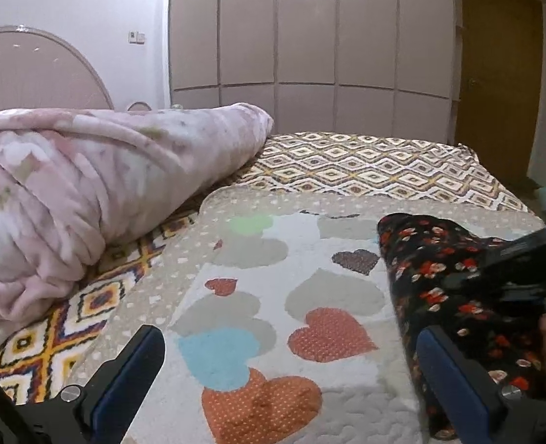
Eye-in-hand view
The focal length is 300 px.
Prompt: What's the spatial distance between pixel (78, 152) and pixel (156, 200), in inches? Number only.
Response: 7.2

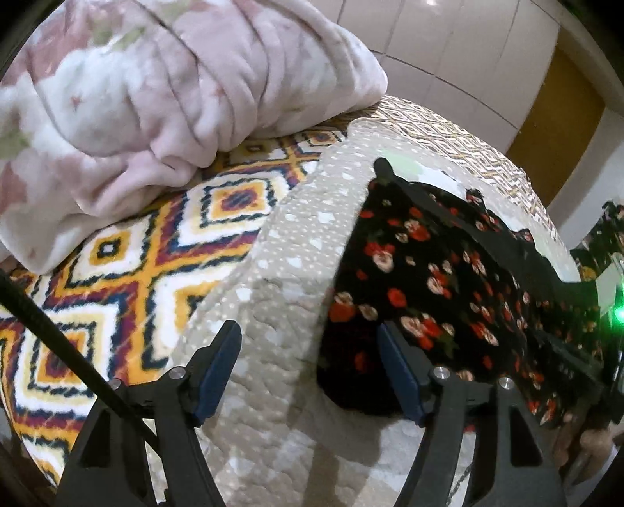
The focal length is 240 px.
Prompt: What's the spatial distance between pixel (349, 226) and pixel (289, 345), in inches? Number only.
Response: 5.5

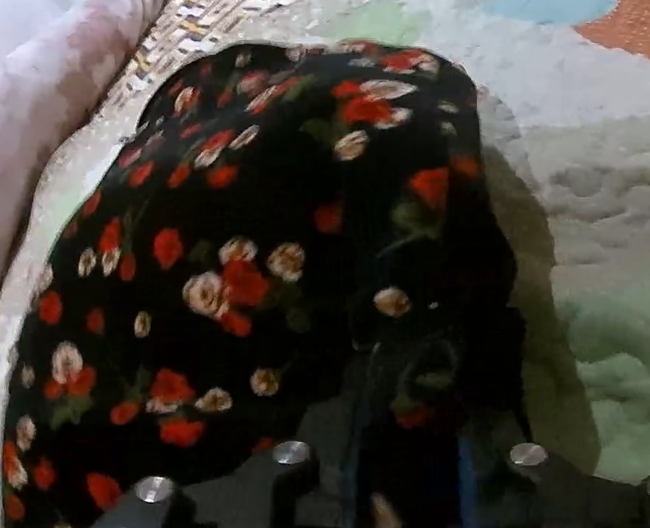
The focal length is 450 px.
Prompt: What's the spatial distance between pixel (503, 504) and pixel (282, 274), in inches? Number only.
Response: 3.5

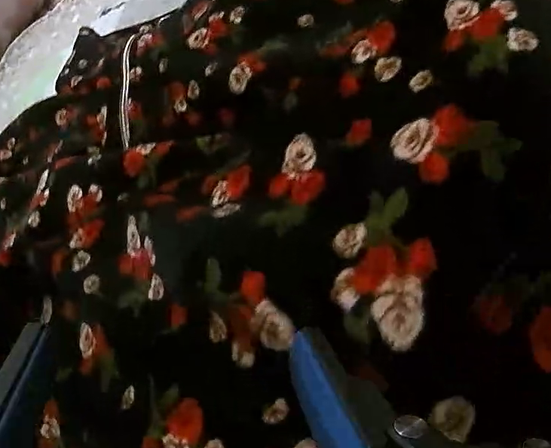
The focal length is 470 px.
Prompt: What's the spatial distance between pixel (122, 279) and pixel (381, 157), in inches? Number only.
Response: 4.6

